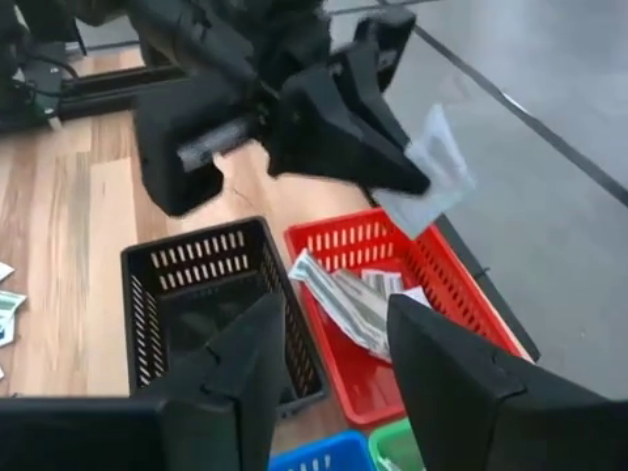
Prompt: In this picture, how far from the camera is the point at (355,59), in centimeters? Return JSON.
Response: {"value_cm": 22.4}

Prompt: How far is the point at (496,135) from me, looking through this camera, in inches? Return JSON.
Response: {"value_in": 76.5}

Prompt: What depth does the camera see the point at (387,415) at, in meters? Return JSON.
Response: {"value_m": 0.234}

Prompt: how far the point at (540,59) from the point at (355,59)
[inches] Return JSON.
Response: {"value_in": 105.3}

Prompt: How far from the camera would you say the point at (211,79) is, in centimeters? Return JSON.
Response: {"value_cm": 19.6}

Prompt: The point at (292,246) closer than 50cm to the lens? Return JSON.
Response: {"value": true}

